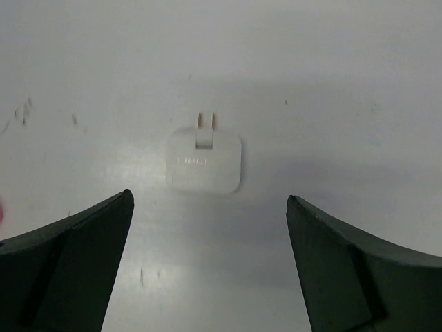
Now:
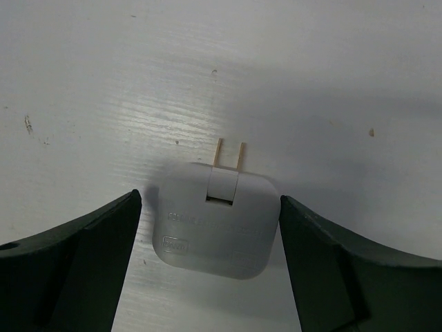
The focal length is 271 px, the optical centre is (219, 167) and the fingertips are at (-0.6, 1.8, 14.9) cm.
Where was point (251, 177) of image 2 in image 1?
[221, 132]
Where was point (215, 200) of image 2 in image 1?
[202, 147]
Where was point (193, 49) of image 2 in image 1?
[176, 65]
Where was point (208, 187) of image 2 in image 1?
[196, 140]
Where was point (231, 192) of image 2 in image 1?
[210, 141]
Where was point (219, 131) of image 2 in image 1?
[198, 108]
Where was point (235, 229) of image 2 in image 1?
[216, 163]
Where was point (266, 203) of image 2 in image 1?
[232, 145]
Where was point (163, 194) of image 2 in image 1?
[168, 147]
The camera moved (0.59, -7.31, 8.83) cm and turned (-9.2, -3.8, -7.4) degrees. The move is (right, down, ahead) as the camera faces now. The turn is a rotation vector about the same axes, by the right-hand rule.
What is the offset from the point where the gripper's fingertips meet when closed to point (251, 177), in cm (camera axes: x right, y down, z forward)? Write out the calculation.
Same point in image 1: (221, 132)
Lens distortion: small
With the camera's turn undone = (221, 132) rotated by (9.2, 3.8, 7.4) degrees = (247, 88)
Parallax in y = 88 - 177 = -89 px
Pixels from centre = 88 - 167 = -79 px
Depth = (focal length · move down - pixels from centre · move ahead) / parallax = (271 · (-7.31) - (-79) · 8.83) / (-89) = (-1981.01 - (-697.57)) / (-89) = -1283.44 / (-89) = 14.4 cm
Right of the camera = (x - centre x) · depth / focal length = (251 - 219) · 14.4 / 271 = 1.7 cm
Down from the camera = (y - centre y) · depth / focal length = (177 - 167) · 14.4 / 271 = 0.5 cm
From the fingertips = (right, down, depth) - fingertips = (1.7, 0.5, 14.4) - (-0.6, 1.8, 14.9) = (2.3, -1.3, -0.5) cm
Between the fingers? maybe
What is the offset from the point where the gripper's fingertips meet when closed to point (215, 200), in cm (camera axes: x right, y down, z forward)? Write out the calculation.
Same point in image 1: (202, 147)
Lens distortion: small
With the camera's turn undone = (202, 147) rotated by (9.2, 3.8, 7.4) degrees = (225, 102)
Parallax in y = 102 - 200 = -98 px
Pixels from centre = 102 - 167 = -65 px
Depth = (focal length · move down - pixels from centre · move ahead) / parallax = (271 · (-7.31) - (-65) · 8.83) / (-98) = (-1981.01 - (-573.95)) / (-98) = -1407.06 / (-98) = 14.4 cm
Right of the camera = (x - centre x) · depth / focal length = (215 - 219) · 14.4 / 271 = -0.2 cm
Down from the camera = (y - centre y) · depth / focal length = (200 - 167) · 14.4 / 271 = 1.8 cm
From the fingertips = (right, down, depth) - fingertips = (-0.2, 1.8, 14.4) - (-0.6, 1.8, 14.9) = (0.4, 0.0, -0.5) cm
Between the fingers? yes
